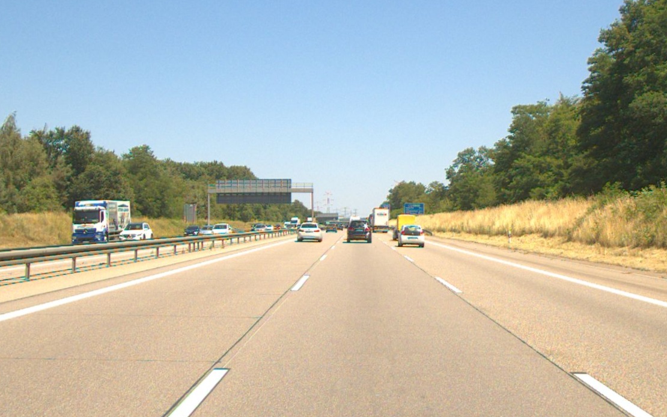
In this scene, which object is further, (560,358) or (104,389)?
(560,358)

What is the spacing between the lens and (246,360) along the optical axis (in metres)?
10.7

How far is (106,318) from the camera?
15155mm

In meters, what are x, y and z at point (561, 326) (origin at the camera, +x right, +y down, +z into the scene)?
(3.44, 1.70, 14.49)

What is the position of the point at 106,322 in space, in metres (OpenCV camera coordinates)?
(-3.36, 1.61, 14.50)

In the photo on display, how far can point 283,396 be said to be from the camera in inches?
338

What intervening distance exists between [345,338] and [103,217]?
69.3 meters

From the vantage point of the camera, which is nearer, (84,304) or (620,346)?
(620,346)

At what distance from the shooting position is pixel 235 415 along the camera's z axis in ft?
25.6

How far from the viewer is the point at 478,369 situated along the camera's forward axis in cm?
1017

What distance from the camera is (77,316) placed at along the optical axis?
50.6ft

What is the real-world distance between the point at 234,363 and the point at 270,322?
4265 mm

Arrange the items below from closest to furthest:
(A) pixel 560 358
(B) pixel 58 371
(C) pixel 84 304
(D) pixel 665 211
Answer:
1. (B) pixel 58 371
2. (A) pixel 560 358
3. (C) pixel 84 304
4. (D) pixel 665 211

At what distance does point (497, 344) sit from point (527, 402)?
13.1ft

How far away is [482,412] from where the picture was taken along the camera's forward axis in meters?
7.79

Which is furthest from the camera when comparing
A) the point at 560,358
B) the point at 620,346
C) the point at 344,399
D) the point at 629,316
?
the point at 629,316

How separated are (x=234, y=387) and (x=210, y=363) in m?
1.51

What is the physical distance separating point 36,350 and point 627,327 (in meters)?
8.43

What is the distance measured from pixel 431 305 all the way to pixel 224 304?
3818 mm

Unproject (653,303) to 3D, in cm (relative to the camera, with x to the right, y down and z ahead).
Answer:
(638, 180, 1909)

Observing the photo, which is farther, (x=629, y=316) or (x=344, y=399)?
(x=629, y=316)

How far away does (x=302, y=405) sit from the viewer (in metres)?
8.15

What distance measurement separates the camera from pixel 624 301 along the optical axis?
19.3 meters
